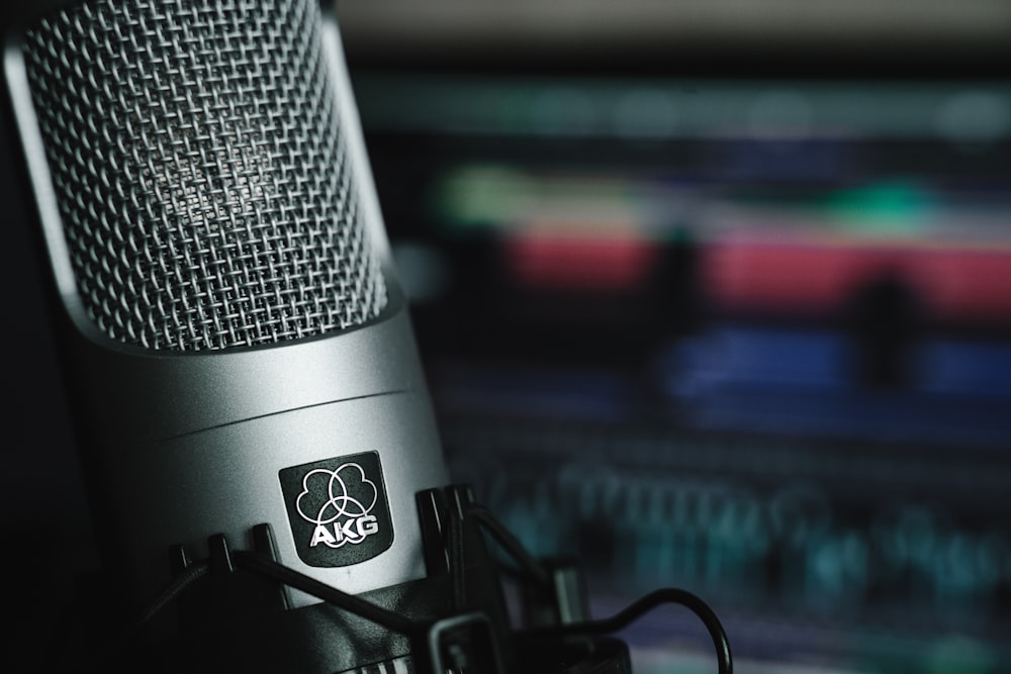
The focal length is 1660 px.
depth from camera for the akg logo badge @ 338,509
249 mm

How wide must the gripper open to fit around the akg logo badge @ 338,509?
15 mm

